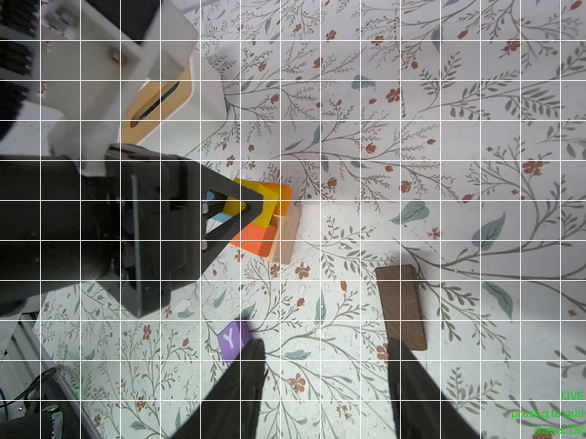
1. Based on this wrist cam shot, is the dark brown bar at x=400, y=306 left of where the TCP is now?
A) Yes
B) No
B
